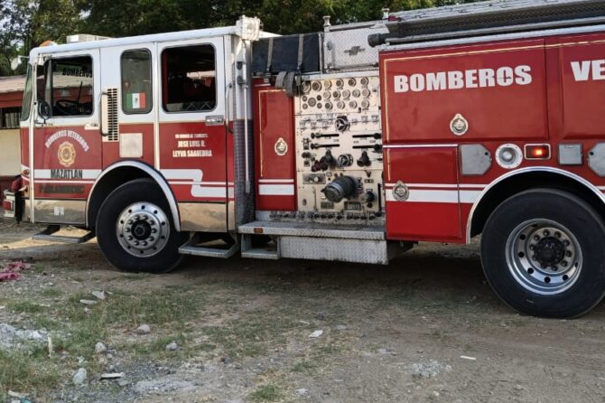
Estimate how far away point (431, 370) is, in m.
4.637
